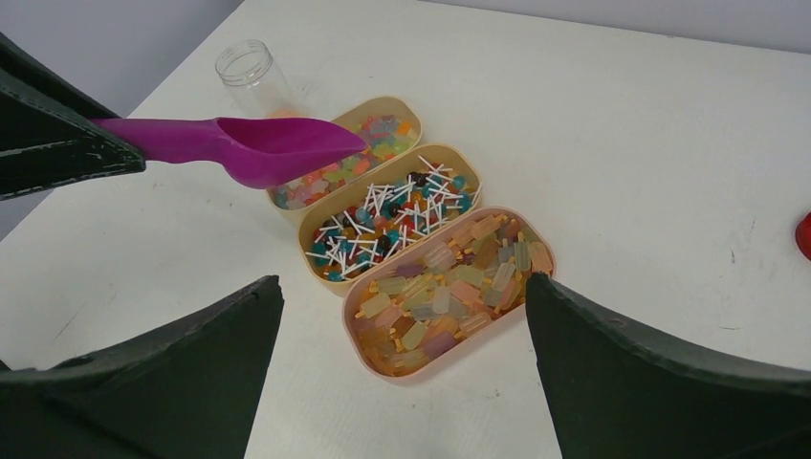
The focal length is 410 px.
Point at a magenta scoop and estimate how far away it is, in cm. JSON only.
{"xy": [272, 150], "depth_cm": 30.4}
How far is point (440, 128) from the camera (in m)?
0.508
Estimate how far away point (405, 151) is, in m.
0.441
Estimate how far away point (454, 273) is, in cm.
39.0
